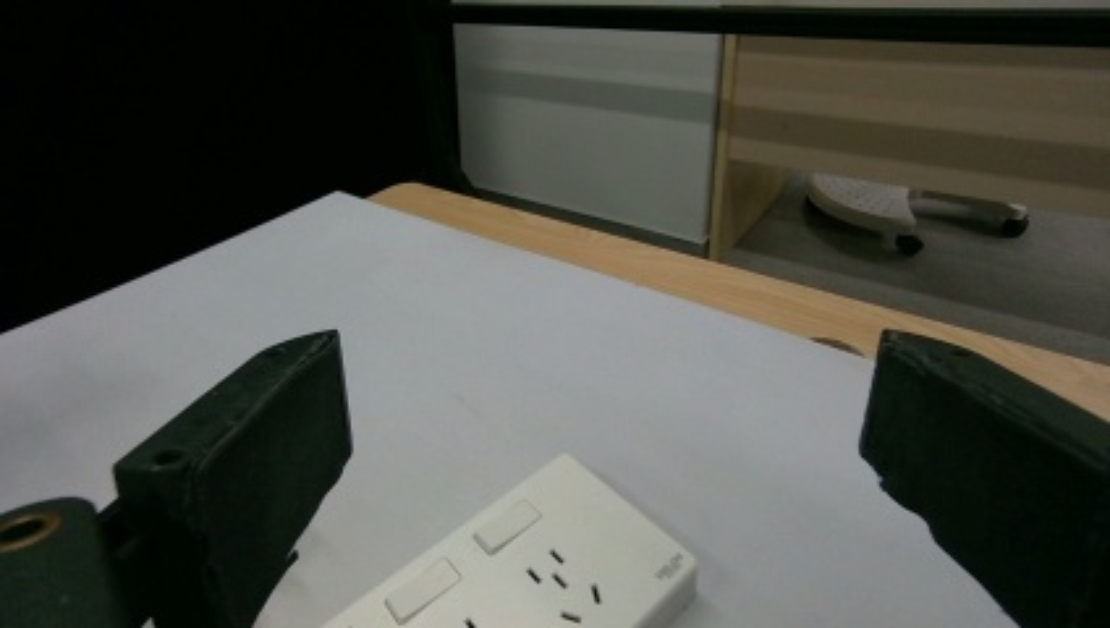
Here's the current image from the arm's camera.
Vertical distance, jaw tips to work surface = 17.5 cm
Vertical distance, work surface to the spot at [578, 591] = 2.4 cm
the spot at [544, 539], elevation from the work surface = 2.3 cm
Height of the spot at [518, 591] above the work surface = 2.4 cm
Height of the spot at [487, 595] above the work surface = 2.3 cm
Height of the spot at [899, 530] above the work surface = 0.0 cm
